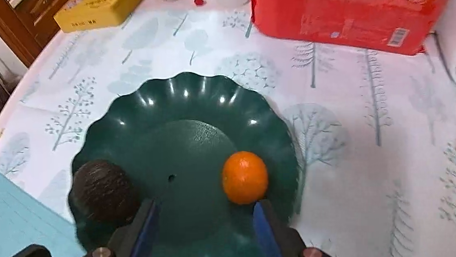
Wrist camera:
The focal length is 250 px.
Can you estimate how wide the round fruit near (244,175) actually is?
=> 3.9 centimetres
What is the depth value of the plate near (171,135)?
=> 27.6 centimetres
